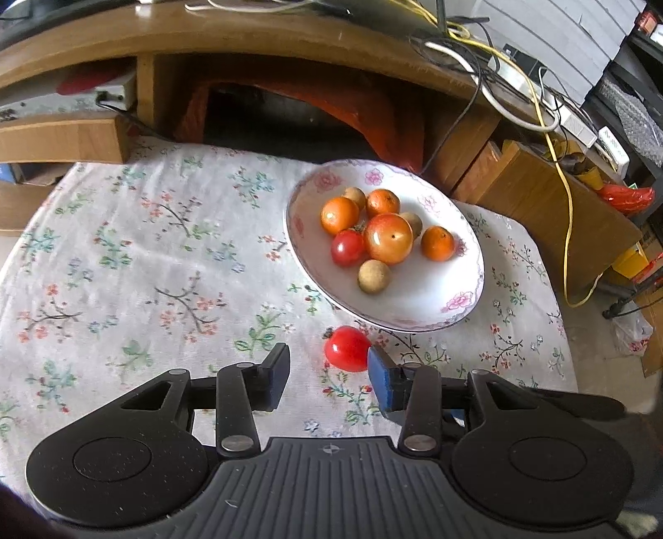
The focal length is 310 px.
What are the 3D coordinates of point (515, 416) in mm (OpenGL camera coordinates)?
(47, -35, -63)

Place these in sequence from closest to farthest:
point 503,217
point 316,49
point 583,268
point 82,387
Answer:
1. point 82,387
2. point 316,49
3. point 503,217
4. point 583,268

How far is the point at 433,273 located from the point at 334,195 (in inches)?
4.69

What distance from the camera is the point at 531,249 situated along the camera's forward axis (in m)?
0.347

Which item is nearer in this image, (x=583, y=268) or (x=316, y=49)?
(x=316, y=49)

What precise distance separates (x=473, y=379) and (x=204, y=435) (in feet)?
0.534

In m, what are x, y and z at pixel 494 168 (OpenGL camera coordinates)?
(0.205, 0.139, -0.331)

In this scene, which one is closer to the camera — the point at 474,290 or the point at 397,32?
the point at 474,290

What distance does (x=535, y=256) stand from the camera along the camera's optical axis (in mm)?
344

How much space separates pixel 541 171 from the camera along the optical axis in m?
0.304

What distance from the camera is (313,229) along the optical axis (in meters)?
0.260

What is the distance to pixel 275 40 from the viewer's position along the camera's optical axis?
0.676 ft

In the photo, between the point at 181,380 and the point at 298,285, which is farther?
the point at 298,285

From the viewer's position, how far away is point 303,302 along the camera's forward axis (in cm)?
23.9

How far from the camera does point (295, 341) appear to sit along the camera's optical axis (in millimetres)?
221

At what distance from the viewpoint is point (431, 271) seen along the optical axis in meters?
0.278

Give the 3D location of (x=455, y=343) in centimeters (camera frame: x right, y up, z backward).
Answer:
(11.1, -5.6, -25.4)

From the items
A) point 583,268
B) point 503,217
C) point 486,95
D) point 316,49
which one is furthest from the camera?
point 583,268

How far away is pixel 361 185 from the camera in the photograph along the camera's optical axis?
30.5 cm

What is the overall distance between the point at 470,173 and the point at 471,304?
279 millimetres

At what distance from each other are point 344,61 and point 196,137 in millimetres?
195

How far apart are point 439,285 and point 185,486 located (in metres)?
0.260

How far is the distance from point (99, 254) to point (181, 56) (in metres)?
0.244
